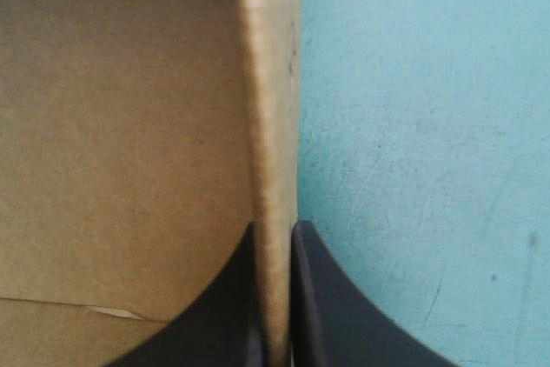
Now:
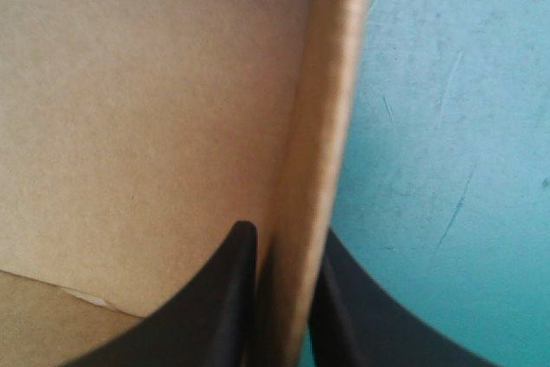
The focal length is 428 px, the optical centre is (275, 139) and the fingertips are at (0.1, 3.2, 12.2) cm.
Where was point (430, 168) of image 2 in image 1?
[417, 263]
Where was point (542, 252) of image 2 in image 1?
[498, 328]
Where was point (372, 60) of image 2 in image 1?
[378, 192]
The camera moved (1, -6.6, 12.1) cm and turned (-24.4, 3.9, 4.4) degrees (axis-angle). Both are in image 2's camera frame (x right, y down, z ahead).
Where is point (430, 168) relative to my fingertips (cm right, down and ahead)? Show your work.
Match in image 1: (417, 263)
Lens distortion: small
With the camera's turn undone = (417, 263) rotated by (24.4, -3.9, -4.4) degrees = (384, 67)
Disparity in y = 67 - 168 = -101 px
Pixels from centre = 67 - 139 = -72 px
Depth = (focal length * move down - pixels from centre * move ahead) / disparity = (428 * (-6.6) - (-72) * 12.1) / (-101) = (-2824.8 - (-871.2)) / (-101) = -1953.6 / (-101) = 19.3 cm
Right of the camera = (x - centre x) * depth / focal length = (430 - 275) * 19.3 / 428 = 7.0 cm
Down from the camera = (y - centre y) * depth / focal length = (168 - 139) * 19.3 / 428 = 1.3 cm
From the fingertips = (right, down, depth) - fingertips = (7.0, 1.3, 19.3) - (0.1, 3.2, 12.2) = (6.9, -1.9, 7.1) cm
Between the fingers? no
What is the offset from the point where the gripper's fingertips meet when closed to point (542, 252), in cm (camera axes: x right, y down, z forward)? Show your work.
Match in image 1: (498, 328)
Lens distortion: small
With the camera's turn undone = (498, 328) rotated by (24.4, -3.9, -4.4) degrees = (452, 118)
Disparity in y = 118 - 252 = -134 px
Pixels from centre = 118 - 139 = -21 px
Depth = (focal length * move down - pixels from centre * move ahead) / disparity = (428 * (-6.6) - (-21) * 12.1) / (-134) = (-2824.8 - (-254.1)) / (-134) = -2570.7 / (-134) = 19.2 cm
Right of the camera ~ 11.8 cm
Down from the camera ~ 5.0 cm
From the fingertips = (right, down, depth) - fingertips = (11.8, 5.0, 19.2) - (0.1, 3.2, 12.2) = (11.7, 1.8, 7.0) cm
Between the fingers? no
